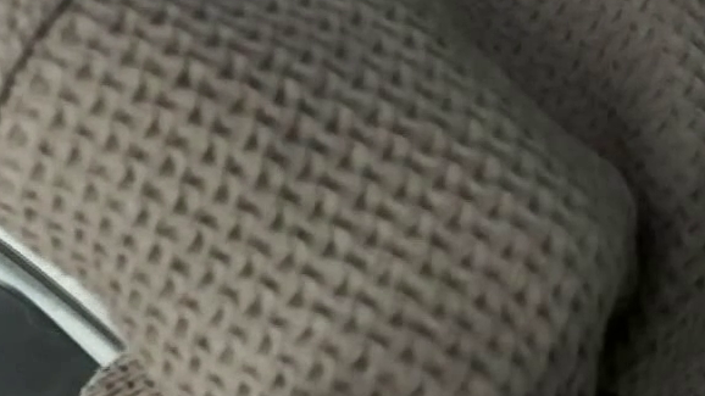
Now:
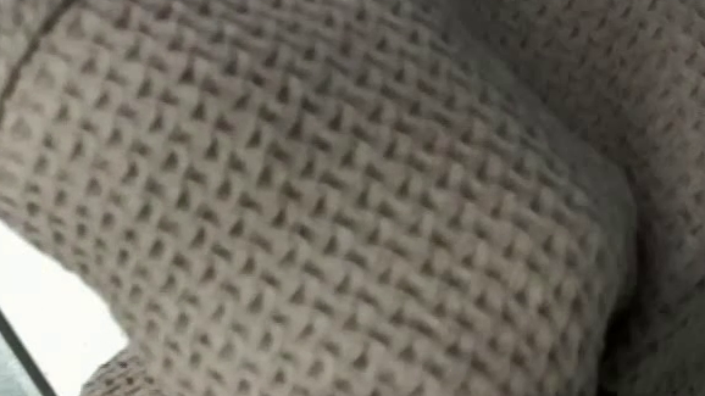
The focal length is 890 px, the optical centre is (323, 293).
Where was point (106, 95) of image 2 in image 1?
moved
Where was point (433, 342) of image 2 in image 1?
moved
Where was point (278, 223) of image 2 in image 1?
moved
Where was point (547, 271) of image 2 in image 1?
moved
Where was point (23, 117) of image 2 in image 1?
moved
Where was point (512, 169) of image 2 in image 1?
moved
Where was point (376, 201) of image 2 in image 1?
moved
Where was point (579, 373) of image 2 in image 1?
moved
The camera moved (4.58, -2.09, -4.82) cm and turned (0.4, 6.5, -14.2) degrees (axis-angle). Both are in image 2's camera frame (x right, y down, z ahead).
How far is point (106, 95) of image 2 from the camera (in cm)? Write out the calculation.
Match in image 1: it moved, so can't triangulate
Estimated depth ≈ 12.6 cm
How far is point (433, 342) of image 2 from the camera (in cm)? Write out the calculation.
Match in image 1: it moved, so can't triangulate
Estimated depth ≈ 12.1 cm
